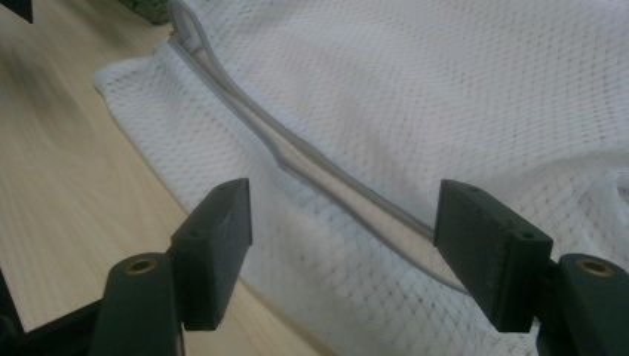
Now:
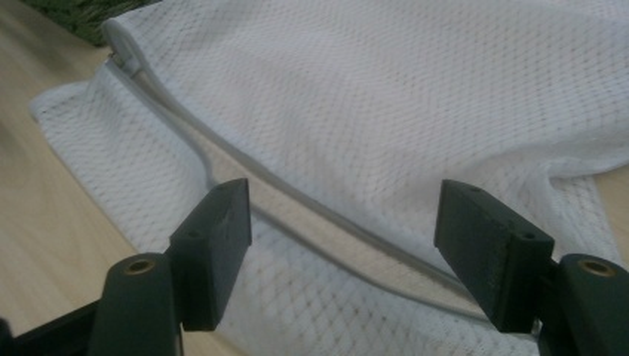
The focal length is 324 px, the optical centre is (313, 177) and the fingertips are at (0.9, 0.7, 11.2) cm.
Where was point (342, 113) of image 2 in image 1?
[401, 107]
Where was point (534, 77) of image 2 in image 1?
[602, 85]
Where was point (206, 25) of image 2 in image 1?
[264, 10]
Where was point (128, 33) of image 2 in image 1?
[193, 12]
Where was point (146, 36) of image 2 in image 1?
[208, 16]
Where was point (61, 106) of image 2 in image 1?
[124, 79]
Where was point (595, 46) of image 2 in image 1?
out of view
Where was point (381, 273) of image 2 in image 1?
[440, 266]
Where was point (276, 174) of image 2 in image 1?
[334, 161]
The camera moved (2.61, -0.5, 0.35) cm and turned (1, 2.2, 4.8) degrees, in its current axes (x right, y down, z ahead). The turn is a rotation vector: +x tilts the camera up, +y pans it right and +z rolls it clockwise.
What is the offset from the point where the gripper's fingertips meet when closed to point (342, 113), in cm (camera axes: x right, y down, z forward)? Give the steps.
Same point in image 1: (401, 107)
Lens distortion: small
With the camera's turn undone = (401, 107) rotated by (-1, -2.2, -4.8) degrees = (382, 107)
Disparity in x = 382 − 342 = 40 px
Pixels from centre = 382 − 313 = 69 px
Depth = (focal length × move right − pixels from centre × move ahead) / disparity = (324 × 2.61 − 69 × 0.35) / 40 = (845.64 − 24.15) / 40 = 821.49 / 40 = 20.5 cm
Right of the camera = (x − centre x) × depth / focal length = (342 − 313) × 20.5 / 324 = 1.8 cm
Down from the camera = (y − centre y) × depth / focal length = (113 − 177) × 20.5 / 324 = -4.0 cm
Offset = (right, down, depth) − fingertips = (1.8, -4.0, 20.5) − (0.9, 0.7, 11.2) = (0.9, -4.7, 9.3) cm
Is that point where the fingertips would close? no
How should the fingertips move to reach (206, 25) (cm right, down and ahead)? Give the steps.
Same point in image 1: (264, 10)
Lens distortion: small
With the camera's turn undone = (264, 10) rotated by (-1, -2.2, -4.8) degrees = (238, 21)
Disparity in x = 238 − 206 = 32 px
Pixels from centre = 238 − 313 = -75 px
Depth = (focal length × move right − pixels from centre × move ahead) / disparity = (324 × 2.61 − (-75) × 0.35) / 32 = (845.64 − (-26.25)) / 32 = 871.89 / 32 = 27.2 cm
Right of the camera ≈ -9.1 cm
Down from the camera ≈ -12.9 cm
Offset = (right, down, depth) − fingertips = (-9.1, -12.9, 27.2) − (0.9, 0.7, 11.2) = (-10.0, -13.6, 16.0) cm
Is that point where the fingertips would close? no
